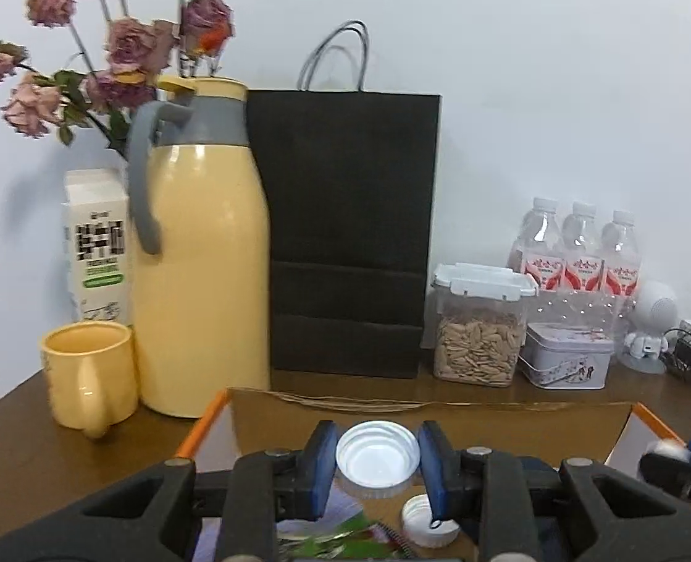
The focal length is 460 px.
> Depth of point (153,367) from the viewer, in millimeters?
402mm.
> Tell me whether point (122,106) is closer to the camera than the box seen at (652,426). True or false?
false
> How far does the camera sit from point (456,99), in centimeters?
Somewhere near 57.8cm.
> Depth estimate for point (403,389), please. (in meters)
That's 0.504m.
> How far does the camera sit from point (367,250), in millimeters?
Point (367,250) sits about 515mm away.
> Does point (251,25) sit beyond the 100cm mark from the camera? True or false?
false
